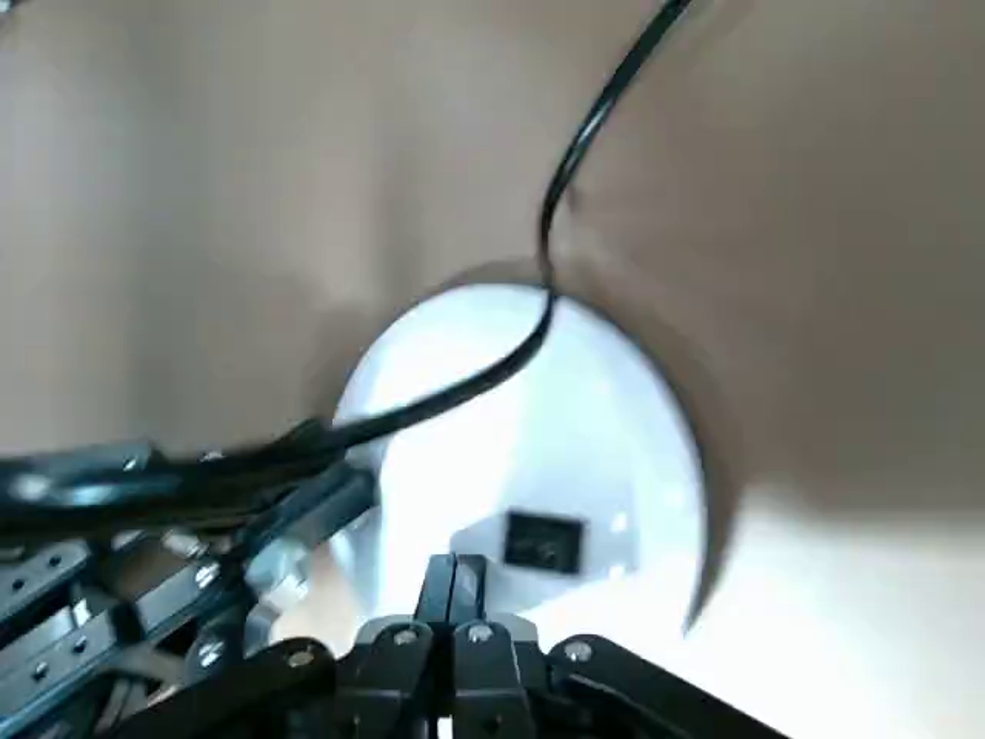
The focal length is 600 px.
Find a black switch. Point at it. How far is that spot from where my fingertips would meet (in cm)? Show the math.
Where the fingertips would meet: pixel (461, 581), depth ~ 15.6 cm
Black switch: pixel (544, 542), depth ~ 17.9 cm
Ahead = object depth - fingertip depth = 17.9 - 15.6 = 2.3 cm
Right of the fingertips ~ 2.3 cm
Down from the fingertips ~ -0.3 cm
Straight-line distance = sqrt(ahead**2 + right**2 + down**2) = sqrt(2.3**2 + 2.3**2 + (-0.3)**2) = 3.3 cm
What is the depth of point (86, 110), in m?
0.32
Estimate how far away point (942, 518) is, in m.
0.15
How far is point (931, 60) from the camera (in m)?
0.15
